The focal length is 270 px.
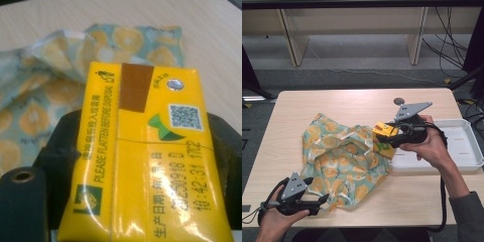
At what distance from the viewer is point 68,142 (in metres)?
0.08

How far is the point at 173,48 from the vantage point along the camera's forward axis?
39.3cm

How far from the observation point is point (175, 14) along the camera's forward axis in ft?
1.61

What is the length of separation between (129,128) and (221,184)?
0.103ft

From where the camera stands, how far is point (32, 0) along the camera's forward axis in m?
0.49

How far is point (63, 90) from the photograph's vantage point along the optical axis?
363 millimetres

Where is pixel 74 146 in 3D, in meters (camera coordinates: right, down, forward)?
(-0.014, 0.007, 0.078)

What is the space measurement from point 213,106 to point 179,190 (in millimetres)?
316

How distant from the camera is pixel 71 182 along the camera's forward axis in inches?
2.87

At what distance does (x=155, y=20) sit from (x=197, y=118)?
1.407 feet

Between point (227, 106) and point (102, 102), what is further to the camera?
point (227, 106)

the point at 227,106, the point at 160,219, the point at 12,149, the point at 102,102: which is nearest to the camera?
the point at 160,219

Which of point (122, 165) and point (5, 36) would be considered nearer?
point (122, 165)

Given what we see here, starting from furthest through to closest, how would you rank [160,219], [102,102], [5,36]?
[5,36] → [102,102] → [160,219]

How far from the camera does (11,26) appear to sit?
443 millimetres

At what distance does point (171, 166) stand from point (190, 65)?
14.23 inches

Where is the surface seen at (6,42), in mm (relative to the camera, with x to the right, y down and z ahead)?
(-183, -126, 418)

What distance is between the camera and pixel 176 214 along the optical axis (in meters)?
0.07

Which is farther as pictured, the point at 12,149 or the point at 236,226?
the point at 12,149

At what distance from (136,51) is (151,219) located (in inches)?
13.93

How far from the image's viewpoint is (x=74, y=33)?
0.31 m

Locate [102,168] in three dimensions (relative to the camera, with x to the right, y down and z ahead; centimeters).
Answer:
(-0.5, 1.3, 7.5)

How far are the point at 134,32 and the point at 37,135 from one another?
221 millimetres
